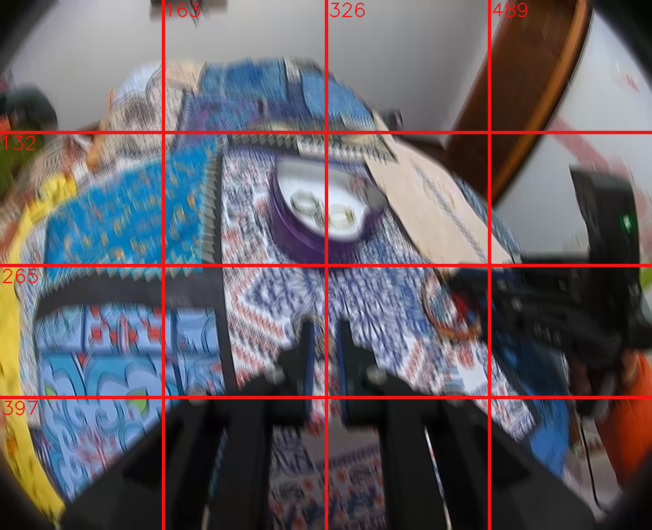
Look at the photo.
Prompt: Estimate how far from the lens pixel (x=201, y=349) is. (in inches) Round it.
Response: approx. 5 in

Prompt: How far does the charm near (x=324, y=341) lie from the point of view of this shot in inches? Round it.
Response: approx. 6 in

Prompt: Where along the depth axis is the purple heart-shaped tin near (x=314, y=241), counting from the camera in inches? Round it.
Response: approx. 6 in

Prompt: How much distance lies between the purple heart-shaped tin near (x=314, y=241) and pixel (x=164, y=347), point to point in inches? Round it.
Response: approx. 4 in

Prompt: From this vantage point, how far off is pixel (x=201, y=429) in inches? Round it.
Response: approx. 2 in

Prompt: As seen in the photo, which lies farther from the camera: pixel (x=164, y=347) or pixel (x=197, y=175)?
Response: pixel (x=197, y=175)

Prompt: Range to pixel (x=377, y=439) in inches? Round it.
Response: approx. 4 in

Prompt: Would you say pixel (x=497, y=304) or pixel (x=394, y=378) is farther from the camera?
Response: pixel (x=497, y=304)

